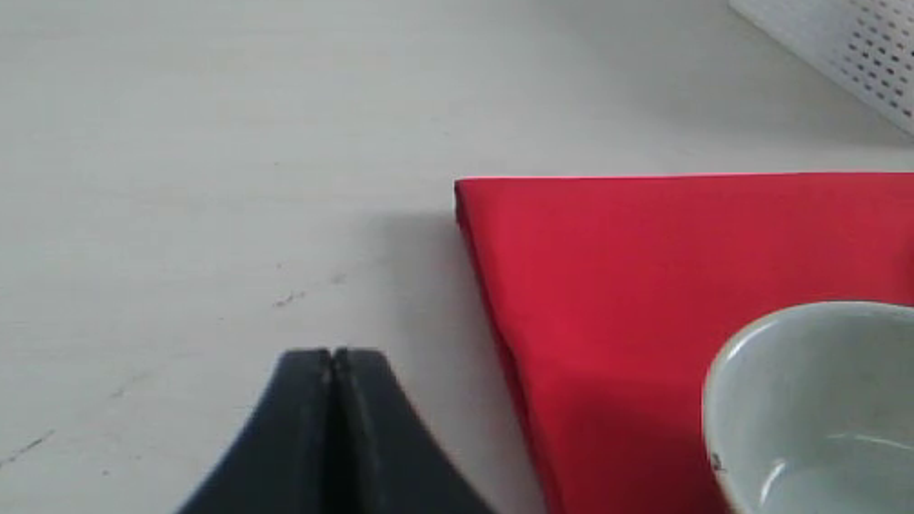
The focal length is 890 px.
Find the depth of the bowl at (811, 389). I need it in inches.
Estimated at 11.2 inches.

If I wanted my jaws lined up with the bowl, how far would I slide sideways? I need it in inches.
Something like 5.9 inches to the right.

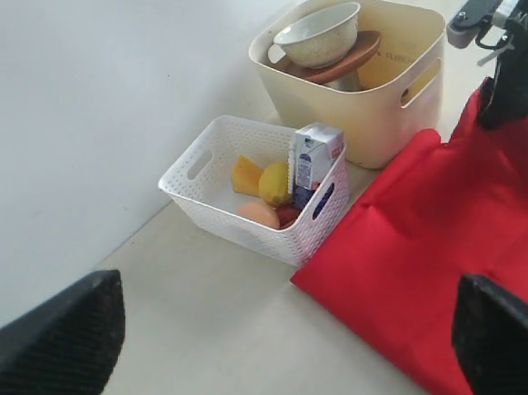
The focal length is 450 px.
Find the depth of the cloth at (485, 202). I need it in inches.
Estimated at 20.0 inches.

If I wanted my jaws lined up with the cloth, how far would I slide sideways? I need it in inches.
Something like 8.7 inches to the right.

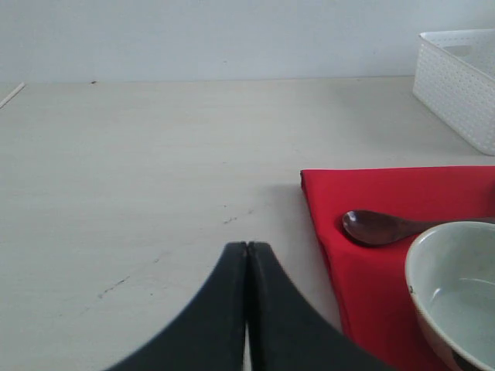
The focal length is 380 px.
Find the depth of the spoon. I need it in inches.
Estimated at 13.7 inches.

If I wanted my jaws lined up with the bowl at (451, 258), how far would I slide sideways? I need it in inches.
Something like 6.0 inches to the right.

